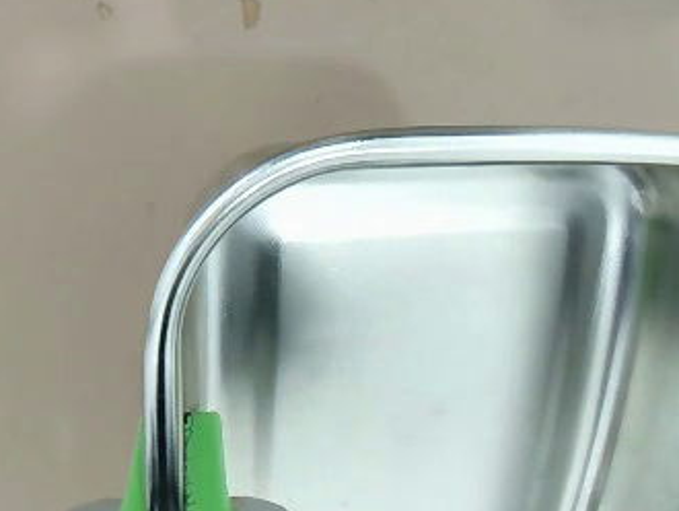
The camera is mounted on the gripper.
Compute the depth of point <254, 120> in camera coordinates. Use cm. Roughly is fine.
~28cm
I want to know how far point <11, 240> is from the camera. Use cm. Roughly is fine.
~27cm
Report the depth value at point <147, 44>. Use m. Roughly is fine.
~0.26m
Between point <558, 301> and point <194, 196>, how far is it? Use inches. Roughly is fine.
~6in
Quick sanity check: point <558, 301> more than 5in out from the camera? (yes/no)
Yes
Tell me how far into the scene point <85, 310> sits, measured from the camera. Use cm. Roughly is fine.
~28cm
